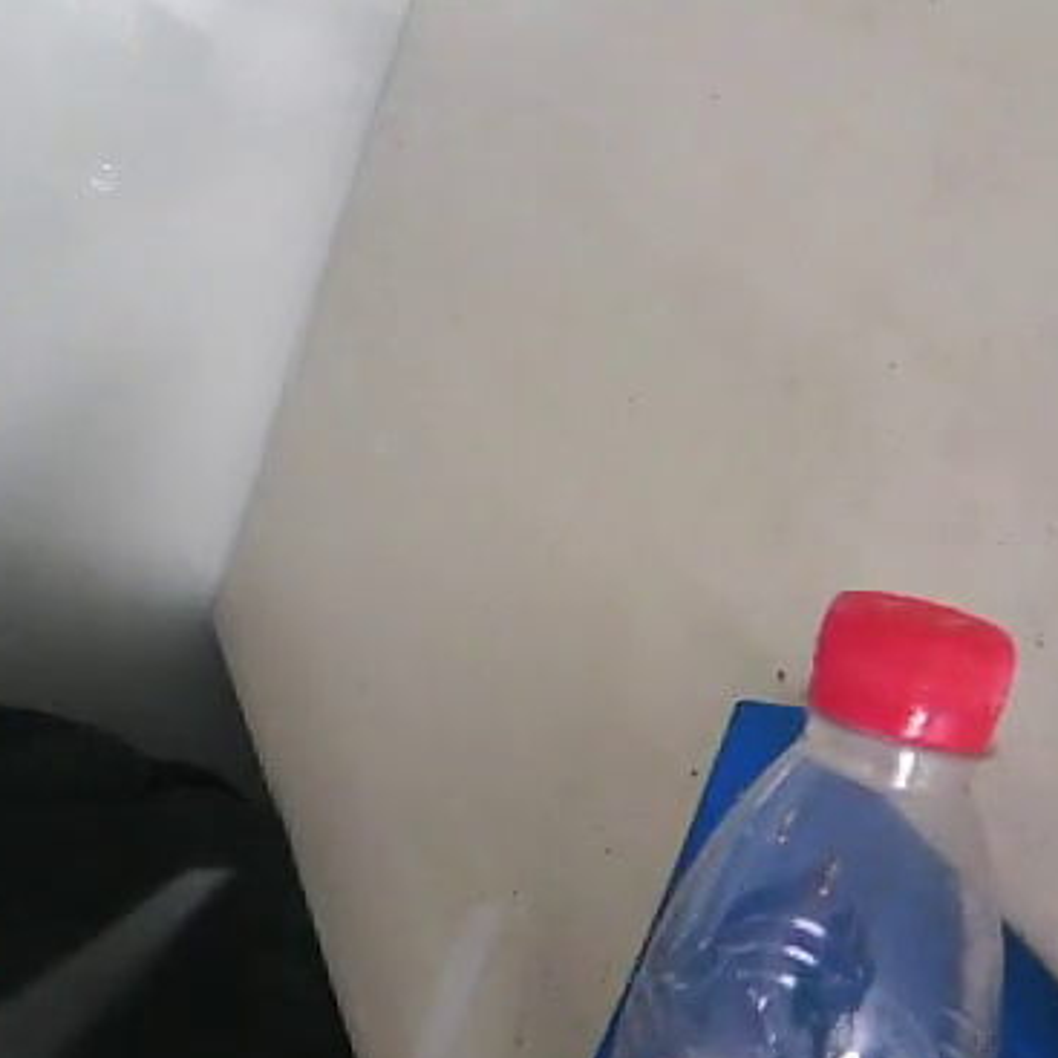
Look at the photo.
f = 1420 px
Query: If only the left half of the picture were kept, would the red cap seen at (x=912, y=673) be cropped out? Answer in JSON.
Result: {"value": "yes"}
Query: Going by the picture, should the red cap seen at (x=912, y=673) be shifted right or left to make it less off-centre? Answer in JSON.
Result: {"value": "left"}
